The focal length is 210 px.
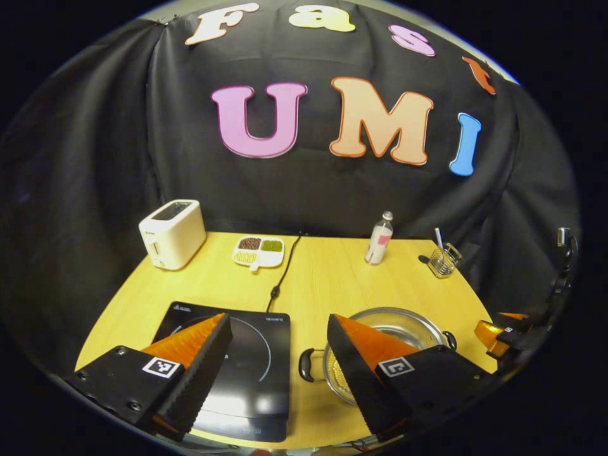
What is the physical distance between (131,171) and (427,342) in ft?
3.21

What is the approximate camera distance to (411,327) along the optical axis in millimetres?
343

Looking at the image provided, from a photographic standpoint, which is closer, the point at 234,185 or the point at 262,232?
the point at 234,185

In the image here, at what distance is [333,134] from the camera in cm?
54.5

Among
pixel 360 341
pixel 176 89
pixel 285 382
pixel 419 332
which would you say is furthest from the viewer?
pixel 176 89

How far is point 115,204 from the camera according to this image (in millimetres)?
404

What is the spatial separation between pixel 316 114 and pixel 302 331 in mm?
650

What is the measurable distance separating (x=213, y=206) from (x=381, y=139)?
625mm

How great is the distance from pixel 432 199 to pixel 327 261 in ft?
1.60

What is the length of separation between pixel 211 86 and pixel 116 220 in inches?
22.73

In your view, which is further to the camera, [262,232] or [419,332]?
[262,232]

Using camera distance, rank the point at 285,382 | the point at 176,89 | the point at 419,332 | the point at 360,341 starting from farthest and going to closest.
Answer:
1. the point at 176,89
2. the point at 419,332
3. the point at 285,382
4. the point at 360,341

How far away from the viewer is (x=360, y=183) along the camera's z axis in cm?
63.9

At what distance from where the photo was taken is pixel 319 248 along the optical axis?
27.53 inches

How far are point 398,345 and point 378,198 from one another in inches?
25.19

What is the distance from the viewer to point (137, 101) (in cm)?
39.1

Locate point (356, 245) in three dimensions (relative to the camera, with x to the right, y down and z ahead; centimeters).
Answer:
(19.9, 7.3, 73.9)

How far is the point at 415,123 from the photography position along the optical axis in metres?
0.49

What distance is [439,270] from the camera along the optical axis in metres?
0.56

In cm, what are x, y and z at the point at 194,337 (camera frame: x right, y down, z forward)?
(-6.6, 7.8, 9.5)

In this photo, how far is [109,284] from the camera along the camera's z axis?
363 mm

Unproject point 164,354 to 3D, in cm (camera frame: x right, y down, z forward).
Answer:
(-7.1, 7.8, 6.8)

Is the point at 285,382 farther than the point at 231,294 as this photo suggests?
No
